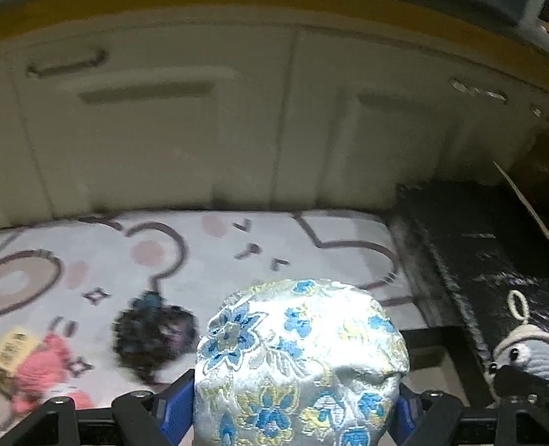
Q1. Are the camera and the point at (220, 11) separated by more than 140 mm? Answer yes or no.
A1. Yes

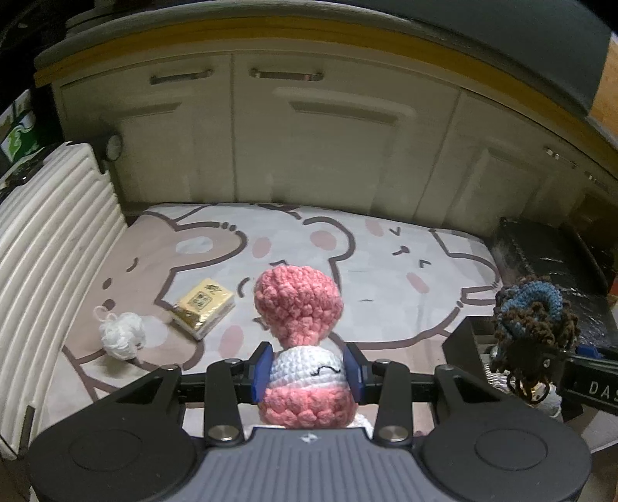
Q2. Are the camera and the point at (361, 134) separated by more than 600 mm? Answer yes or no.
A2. No

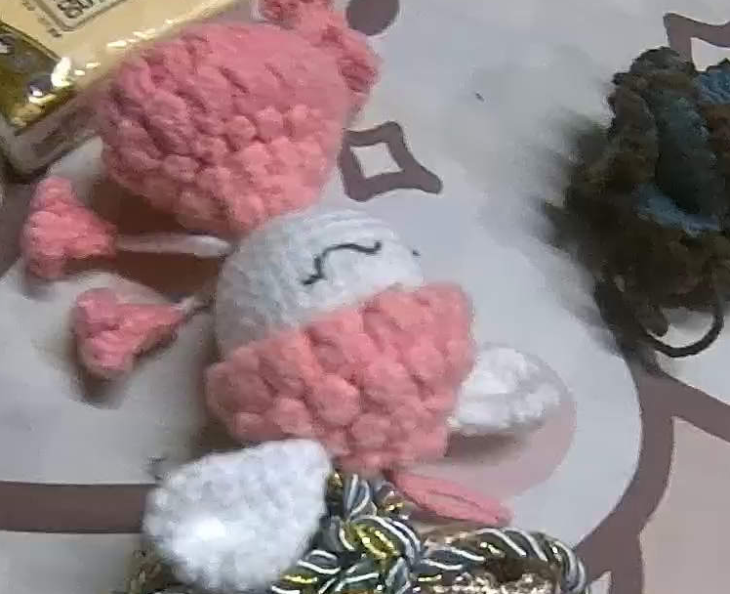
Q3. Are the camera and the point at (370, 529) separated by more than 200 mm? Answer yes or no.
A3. No

